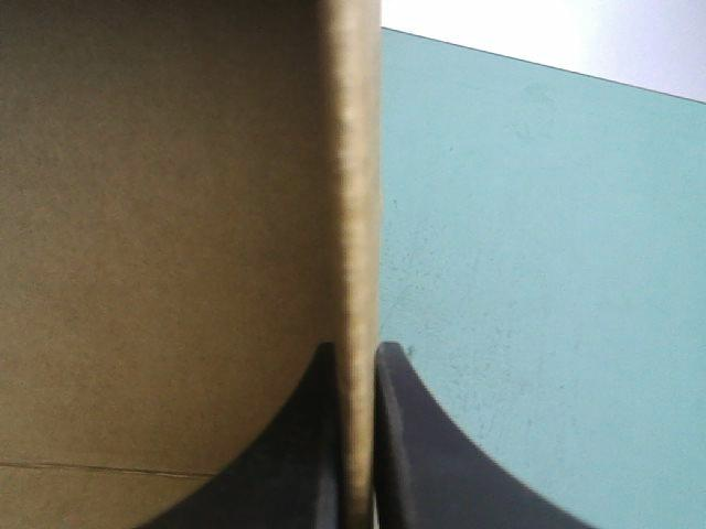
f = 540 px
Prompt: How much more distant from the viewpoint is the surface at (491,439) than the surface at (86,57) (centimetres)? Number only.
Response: 30.6

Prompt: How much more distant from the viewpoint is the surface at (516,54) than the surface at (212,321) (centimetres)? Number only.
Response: 46.1

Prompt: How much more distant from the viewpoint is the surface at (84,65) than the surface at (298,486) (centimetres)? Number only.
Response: 7.4

